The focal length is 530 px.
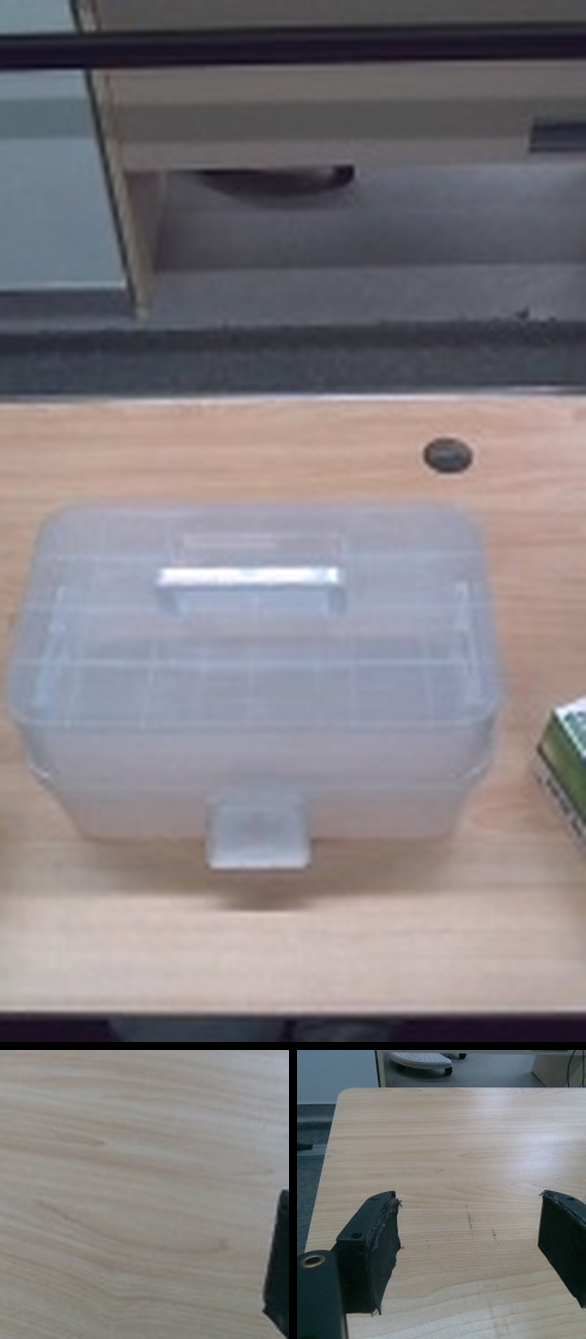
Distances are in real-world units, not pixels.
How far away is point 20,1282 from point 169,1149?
0.129 meters

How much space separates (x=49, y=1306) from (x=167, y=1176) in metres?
0.109

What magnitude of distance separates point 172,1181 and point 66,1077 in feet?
0.383

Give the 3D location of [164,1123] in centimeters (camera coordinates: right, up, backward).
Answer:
(1.1, 4.5, -34.2)

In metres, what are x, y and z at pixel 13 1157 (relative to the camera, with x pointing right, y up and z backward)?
(-0.077, 0.022, -0.301)

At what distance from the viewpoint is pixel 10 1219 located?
26.8 cm

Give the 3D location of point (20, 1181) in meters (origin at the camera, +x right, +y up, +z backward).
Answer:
(-0.070, 0.007, -0.288)

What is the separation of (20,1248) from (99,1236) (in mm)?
41

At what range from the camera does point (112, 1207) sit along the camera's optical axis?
28.5 centimetres

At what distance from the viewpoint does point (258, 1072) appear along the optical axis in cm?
39.6

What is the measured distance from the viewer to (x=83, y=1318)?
23.6cm

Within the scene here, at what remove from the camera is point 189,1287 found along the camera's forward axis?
258 mm

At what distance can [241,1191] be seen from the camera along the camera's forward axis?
0.309m

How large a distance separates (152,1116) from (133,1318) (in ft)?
0.490

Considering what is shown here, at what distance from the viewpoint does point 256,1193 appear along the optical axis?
1.015 ft

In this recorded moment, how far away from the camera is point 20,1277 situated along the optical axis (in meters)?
0.245

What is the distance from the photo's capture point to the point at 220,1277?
26.5 centimetres
